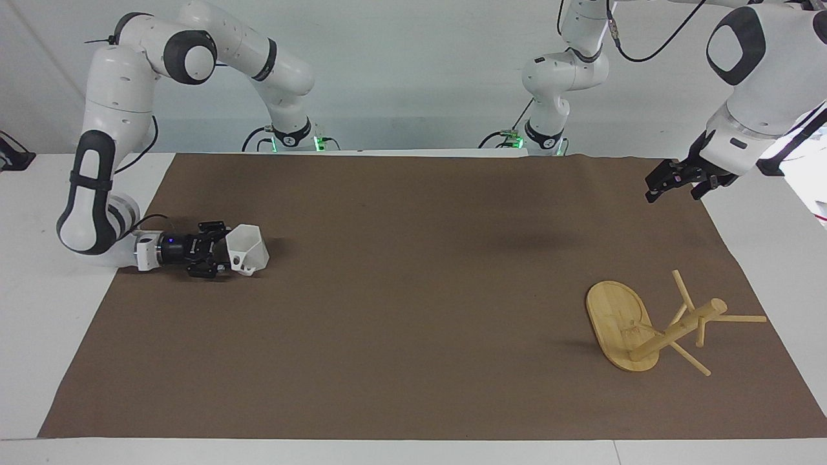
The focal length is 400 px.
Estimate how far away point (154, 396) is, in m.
0.820
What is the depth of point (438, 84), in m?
1.755
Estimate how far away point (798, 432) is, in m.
0.807
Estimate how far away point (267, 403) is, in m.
0.815
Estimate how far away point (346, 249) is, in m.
1.041
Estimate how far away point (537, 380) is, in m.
0.854
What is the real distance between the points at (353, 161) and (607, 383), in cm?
89.3
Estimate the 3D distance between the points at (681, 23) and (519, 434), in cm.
167.2
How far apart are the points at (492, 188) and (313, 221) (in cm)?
52.3
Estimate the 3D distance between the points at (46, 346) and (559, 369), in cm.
112.9
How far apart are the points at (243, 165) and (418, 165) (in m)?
0.533
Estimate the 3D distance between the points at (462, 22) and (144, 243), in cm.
131.7
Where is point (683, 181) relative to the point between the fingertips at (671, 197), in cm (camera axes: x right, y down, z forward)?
-2.8, -2.1, -7.5
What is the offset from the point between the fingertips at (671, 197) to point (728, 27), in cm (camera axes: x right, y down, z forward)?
-5.1, -21.8, -20.1
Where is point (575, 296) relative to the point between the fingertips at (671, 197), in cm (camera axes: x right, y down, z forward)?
-9.5, 22.2, 21.5
